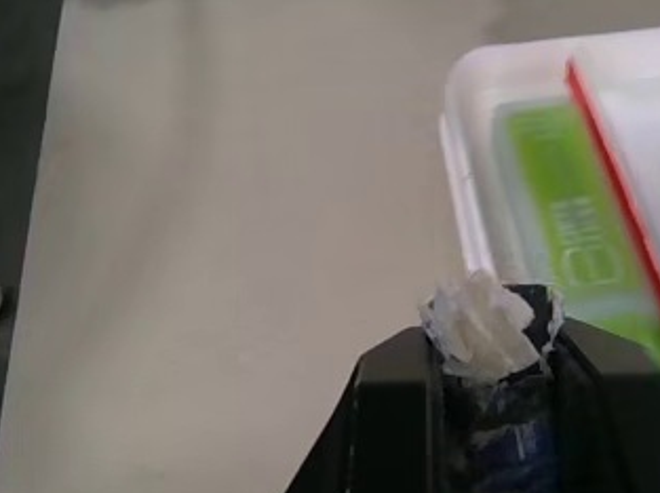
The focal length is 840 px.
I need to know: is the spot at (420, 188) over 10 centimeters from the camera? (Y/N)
Y.
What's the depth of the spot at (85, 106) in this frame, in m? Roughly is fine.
0.28 meters.
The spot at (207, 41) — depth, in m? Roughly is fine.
0.29 meters.
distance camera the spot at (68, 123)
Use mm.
274 millimeters.
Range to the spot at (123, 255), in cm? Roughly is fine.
23 centimeters.
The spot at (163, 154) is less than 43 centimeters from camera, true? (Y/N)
Y.
